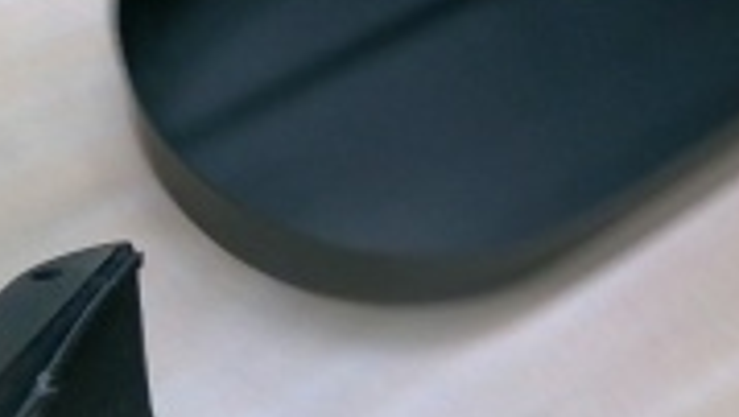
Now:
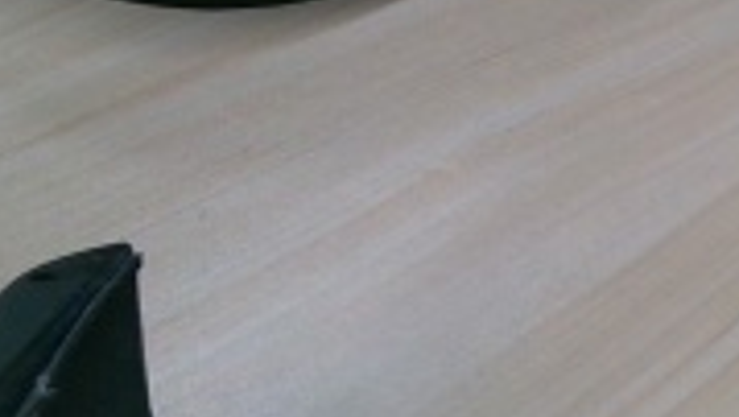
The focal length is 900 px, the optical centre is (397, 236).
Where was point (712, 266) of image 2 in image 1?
out of view
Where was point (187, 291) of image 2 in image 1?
out of view
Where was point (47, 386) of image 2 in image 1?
on the gripper
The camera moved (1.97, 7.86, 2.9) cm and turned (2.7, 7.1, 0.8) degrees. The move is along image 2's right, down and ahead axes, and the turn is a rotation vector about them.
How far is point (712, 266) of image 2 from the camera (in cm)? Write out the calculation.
Match in image 1: out of view, so can't triangulate
Depth by eye ≈ 18.9 cm
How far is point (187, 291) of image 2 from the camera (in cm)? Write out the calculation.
Match in image 1: out of view, so can't triangulate
Depth by eye ≈ 16.1 cm
